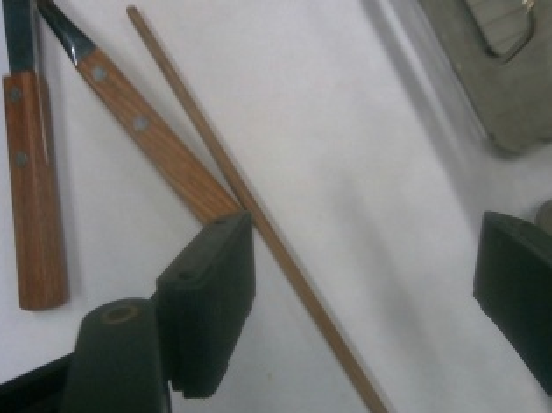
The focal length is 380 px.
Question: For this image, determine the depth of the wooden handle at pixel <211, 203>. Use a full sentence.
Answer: The depth of the wooden handle at pixel <211, 203> is 157 millimeters.

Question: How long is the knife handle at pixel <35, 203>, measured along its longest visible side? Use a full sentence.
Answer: End to end, the knife handle at pixel <35, 203> spans about 98 millimeters.

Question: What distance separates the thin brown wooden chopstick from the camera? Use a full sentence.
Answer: As far as I can tell, the thin brown wooden chopstick is 163 millimeters from the camera.

